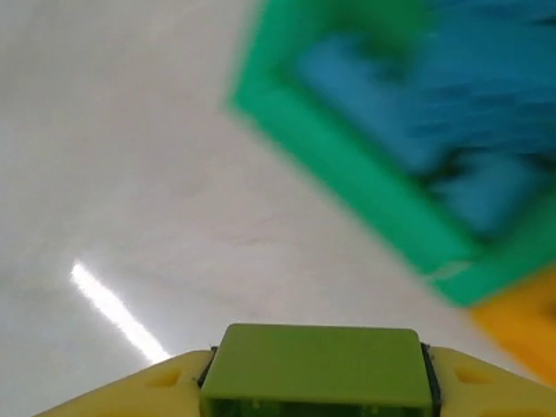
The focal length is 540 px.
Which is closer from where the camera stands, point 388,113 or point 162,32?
point 388,113

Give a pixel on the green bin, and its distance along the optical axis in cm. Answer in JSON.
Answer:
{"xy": [335, 182], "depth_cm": 20.0}

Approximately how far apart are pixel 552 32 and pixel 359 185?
85 millimetres

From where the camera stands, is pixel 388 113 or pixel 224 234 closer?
pixel 388 113

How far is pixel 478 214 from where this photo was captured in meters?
0.192

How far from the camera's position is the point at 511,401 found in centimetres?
7.0

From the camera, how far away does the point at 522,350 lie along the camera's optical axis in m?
0.192

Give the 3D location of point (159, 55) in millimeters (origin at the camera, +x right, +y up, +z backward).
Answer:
(-54, 70, -247)

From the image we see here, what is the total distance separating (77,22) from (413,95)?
16.1 cm

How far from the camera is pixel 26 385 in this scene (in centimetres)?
26.4

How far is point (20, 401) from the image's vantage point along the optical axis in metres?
0.265

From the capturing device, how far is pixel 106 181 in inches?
9.97

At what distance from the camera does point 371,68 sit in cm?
19.7

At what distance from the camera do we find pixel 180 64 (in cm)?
24.5

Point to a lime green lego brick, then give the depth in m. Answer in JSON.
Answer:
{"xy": [319, 376], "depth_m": 0.078}

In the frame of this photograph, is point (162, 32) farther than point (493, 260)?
Yes

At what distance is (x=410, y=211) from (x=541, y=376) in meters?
0.078

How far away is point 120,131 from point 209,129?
4.2cm

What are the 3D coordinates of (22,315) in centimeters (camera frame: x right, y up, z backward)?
(-11.9, -5.0, -26.3)
